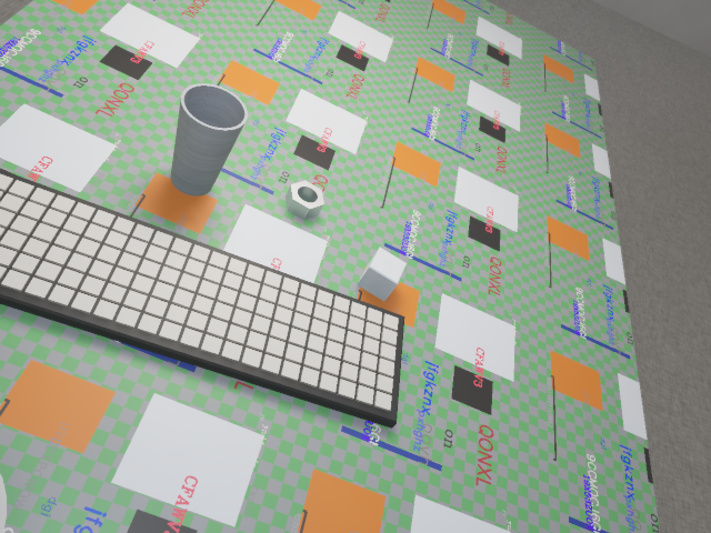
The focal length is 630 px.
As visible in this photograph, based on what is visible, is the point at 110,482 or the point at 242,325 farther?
the point at 242,325

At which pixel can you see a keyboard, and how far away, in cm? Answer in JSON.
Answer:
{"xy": [194, 302], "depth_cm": 58.8}

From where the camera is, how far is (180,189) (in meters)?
0.681

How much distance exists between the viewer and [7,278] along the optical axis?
0.529 meters

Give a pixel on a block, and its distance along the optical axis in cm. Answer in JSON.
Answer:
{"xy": [382, 274], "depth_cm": 68.1}

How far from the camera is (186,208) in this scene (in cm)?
67.3

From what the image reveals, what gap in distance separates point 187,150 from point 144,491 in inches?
12.76

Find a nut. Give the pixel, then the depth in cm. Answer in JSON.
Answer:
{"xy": [307, 194], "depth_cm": 74.8}

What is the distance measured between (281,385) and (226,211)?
8.56 inches

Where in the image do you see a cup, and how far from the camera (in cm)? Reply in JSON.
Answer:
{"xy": [202, 140], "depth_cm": 61.7}

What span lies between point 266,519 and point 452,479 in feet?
0.624

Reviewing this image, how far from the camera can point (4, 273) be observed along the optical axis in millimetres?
534

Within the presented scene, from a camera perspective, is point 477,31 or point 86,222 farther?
point 477,31

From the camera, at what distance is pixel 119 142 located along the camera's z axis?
0.690 meters

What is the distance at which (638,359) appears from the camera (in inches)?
73.16

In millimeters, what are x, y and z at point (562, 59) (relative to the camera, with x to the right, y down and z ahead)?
(428, -428, 1310)

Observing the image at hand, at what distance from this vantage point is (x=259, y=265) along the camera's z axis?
0.648 m

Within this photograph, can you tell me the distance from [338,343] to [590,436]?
316 mm

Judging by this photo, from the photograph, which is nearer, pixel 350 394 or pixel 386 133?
pixel 350 394

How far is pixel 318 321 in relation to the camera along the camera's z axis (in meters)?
0.633

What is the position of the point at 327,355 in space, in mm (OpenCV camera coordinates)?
(-28, 87, 616)
